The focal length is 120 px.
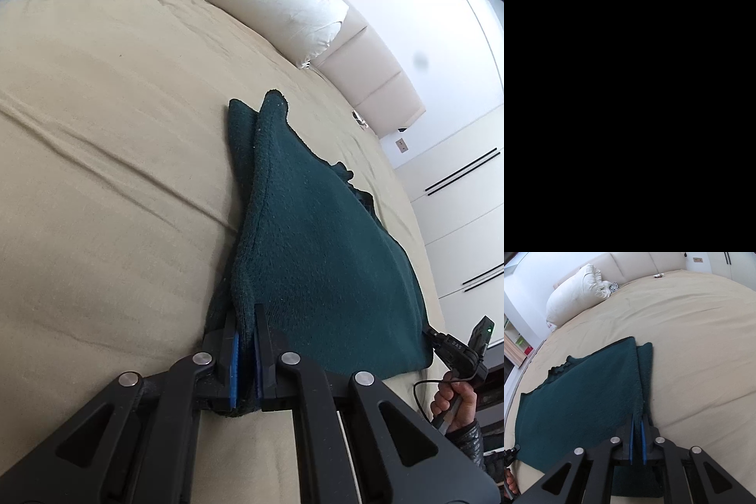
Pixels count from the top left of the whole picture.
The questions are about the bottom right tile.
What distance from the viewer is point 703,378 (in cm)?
13.5

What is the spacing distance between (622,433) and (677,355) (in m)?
0.143

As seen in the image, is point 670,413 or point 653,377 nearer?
point 670,413

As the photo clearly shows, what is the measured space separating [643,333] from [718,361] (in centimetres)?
17.0

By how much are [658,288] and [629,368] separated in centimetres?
58.6

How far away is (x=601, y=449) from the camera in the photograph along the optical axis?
0.233 ft

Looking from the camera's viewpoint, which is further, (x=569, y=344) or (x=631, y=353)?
(x=569, y=344)

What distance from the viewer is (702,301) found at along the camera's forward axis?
0.267 meters

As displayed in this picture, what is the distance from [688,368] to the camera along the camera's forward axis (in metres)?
0.154

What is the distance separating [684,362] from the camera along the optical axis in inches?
6.43

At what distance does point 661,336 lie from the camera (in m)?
0.222

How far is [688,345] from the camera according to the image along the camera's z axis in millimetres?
182

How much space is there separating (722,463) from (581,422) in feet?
0.632

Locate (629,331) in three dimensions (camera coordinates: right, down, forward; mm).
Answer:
(-1, -116, 285)

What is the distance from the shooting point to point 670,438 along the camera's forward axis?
0.110m

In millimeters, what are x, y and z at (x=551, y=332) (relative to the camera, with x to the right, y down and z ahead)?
(-1245, -740, 1482)

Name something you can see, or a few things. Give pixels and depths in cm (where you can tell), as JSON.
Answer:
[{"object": "padded headboard", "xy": [636, 265]}, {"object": "white pillow", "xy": [577, 292], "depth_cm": 72.3}]

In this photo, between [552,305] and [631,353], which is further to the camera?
[552,305]
